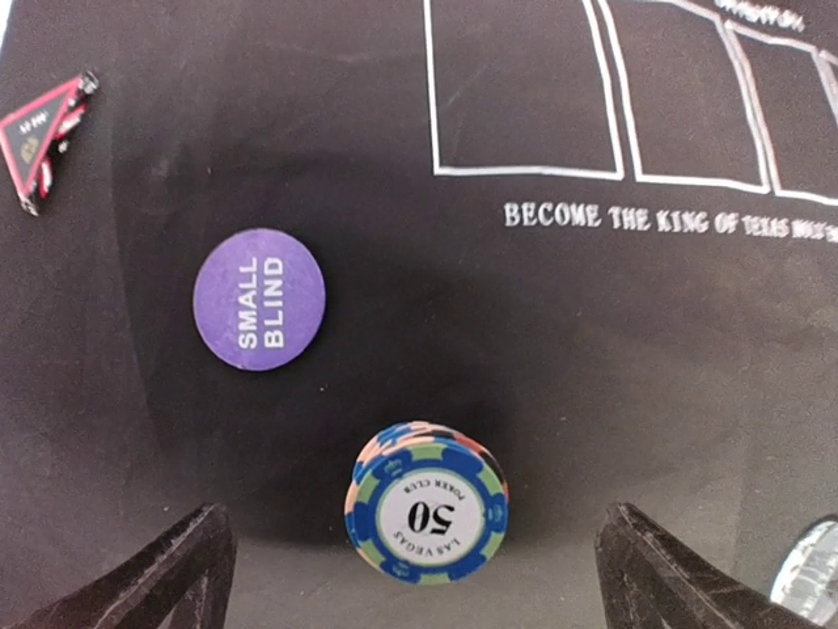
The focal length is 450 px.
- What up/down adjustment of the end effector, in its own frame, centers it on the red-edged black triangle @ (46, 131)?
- up by 0.098 metres
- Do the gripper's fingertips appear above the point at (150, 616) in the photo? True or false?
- true
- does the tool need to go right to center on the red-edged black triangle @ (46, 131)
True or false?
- false
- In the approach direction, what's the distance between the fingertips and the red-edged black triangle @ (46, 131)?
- about 0.100 metres
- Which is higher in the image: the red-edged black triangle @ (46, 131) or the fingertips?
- the red-edged black triangle @ (46, 131)
